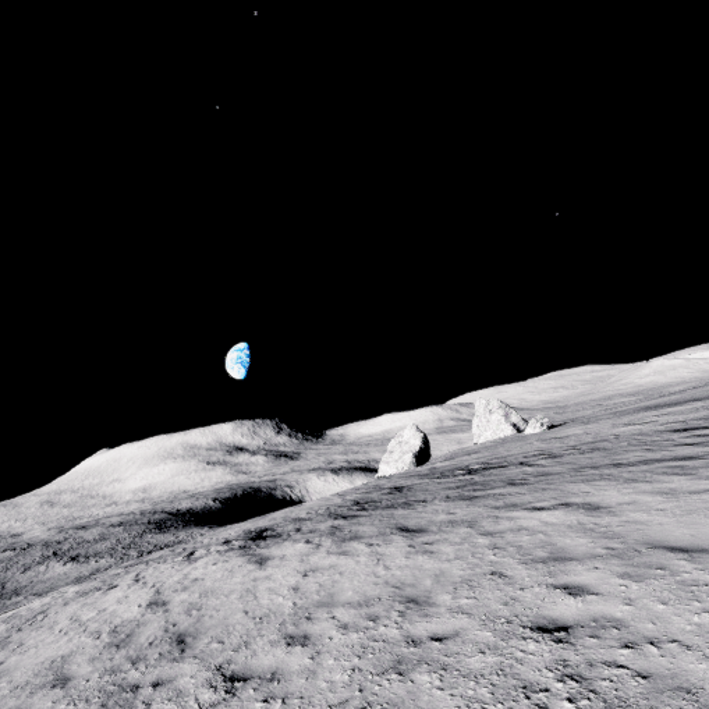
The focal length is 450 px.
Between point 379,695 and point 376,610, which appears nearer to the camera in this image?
point 379,695

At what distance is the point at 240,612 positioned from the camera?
844 cm

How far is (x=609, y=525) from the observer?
853cm

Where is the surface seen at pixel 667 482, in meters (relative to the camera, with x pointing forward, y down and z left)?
(10.45, 2.92, -6.97)

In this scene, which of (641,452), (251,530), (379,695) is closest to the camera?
(379,695)

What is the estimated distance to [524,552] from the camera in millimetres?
8167

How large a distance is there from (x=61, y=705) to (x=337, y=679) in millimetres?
4365

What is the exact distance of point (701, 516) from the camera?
8.01 metres

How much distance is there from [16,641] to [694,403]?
3237 cm

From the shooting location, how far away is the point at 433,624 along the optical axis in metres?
6.30

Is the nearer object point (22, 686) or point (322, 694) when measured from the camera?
point (322, 694)

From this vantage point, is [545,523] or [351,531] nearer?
[545,523]

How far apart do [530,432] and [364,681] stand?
1417 inches

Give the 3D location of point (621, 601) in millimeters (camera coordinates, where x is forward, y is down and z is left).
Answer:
(5846, 3142, -3350)

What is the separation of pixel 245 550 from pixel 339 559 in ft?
17.2

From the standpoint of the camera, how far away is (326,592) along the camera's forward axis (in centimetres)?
841

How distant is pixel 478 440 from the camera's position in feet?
188

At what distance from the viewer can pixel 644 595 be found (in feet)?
19.2

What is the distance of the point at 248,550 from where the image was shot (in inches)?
554

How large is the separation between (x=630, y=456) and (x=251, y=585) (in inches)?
467

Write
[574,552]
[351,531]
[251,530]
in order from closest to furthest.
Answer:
[574,552]
[351,531]
[251,530]

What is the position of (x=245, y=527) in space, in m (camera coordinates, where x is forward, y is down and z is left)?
(21.59, 8.60, 5.41)

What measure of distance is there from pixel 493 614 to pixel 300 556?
6.39m
